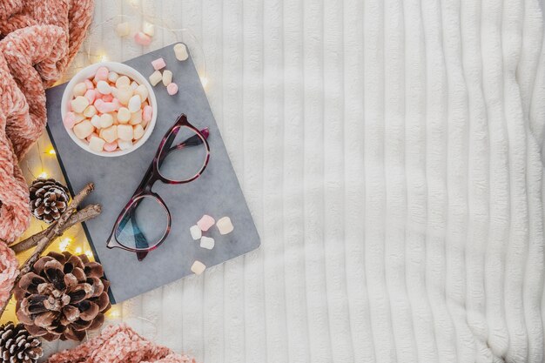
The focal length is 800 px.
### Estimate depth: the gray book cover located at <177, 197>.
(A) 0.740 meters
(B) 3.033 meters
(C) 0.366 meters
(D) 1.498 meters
(A)

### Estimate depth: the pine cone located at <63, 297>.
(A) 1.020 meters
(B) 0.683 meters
(B)

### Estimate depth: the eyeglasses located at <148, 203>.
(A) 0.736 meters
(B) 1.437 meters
(A)

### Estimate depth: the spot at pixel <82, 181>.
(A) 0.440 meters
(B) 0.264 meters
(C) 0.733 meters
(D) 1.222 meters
(C)

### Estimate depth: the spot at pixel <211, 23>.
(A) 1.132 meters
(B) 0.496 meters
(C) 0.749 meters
(C)

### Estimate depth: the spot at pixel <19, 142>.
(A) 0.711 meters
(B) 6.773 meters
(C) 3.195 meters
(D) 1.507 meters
(A)

